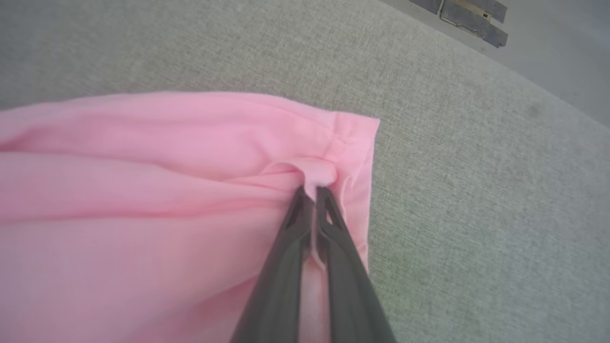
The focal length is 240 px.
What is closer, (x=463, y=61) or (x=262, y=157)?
(x=262, y=157)

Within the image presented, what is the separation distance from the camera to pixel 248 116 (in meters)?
0.104

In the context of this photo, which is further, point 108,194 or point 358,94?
point 358,94

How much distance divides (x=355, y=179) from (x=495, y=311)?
100 mm

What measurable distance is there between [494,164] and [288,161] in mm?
114

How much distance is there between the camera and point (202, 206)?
0.320 feet

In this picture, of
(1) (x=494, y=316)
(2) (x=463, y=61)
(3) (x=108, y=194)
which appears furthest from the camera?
(2) (x=463, y=61)

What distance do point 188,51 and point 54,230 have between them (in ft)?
0.322

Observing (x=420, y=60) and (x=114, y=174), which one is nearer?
(x=114, y=174)

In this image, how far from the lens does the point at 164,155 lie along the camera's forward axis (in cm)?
10.2

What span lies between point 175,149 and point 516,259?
178 mm

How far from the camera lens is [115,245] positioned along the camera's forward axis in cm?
9.3

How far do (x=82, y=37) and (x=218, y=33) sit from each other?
0.067m

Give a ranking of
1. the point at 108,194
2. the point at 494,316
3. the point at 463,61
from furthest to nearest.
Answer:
the point at 463,61 > the point at 494,316 > the point at 108,194

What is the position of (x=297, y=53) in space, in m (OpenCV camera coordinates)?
(-0.005, -0.062, 0.125)

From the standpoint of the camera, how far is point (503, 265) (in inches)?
4.70

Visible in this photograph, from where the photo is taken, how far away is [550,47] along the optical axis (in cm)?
58.3

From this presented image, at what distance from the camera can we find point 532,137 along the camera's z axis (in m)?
0.137

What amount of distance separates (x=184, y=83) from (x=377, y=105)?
9.8 centimetres

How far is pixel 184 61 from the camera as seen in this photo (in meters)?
0.116

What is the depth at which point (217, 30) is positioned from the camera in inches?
4.78

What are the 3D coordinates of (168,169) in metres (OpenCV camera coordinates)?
(-0.059, 0.000, 0.101)

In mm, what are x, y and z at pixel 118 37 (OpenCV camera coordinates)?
(-93, -66, 114)
